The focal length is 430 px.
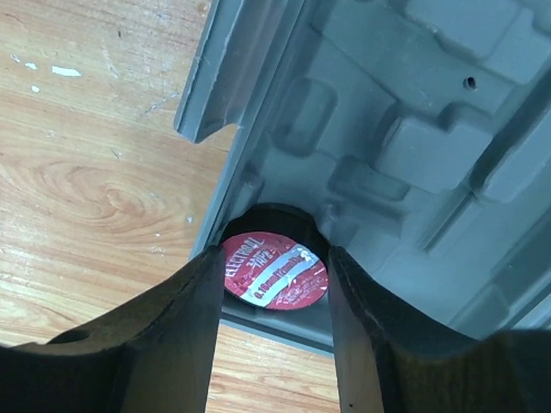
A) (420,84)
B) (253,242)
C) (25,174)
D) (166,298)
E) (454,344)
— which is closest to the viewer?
(454,344)

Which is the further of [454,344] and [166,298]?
[166,298]

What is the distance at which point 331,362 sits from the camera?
21.6 centimetres

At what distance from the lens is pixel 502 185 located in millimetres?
135

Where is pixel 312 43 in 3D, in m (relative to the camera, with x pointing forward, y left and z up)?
(0.118, -0.010, 0.045)

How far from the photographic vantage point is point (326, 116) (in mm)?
127

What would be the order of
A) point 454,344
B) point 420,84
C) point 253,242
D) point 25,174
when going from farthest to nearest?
1. point 25,174
2. point 253,242
3. point 420,84
4. point 454,344

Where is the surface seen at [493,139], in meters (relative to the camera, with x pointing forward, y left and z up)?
(0.131, -0.068, 0.021)

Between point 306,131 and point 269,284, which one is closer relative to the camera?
point 306,131

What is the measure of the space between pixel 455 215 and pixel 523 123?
37mm

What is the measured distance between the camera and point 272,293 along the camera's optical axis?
0.158 meters

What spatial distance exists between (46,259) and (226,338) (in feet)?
0.289

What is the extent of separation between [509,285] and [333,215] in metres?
0.075

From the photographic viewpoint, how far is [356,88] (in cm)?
12.2

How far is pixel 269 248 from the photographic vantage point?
14.5cm

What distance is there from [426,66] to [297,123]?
0.131 ft

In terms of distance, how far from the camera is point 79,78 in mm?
140

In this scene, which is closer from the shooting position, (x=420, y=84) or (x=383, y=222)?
(x=420, y=84)

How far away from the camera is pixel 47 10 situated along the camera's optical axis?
0.129 m

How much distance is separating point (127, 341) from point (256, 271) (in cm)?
8.1

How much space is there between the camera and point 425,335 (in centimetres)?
7.4

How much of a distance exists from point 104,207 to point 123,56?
0.203 ft

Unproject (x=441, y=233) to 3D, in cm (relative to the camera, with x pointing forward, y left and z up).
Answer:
(15.2, -5.9, -1.0)
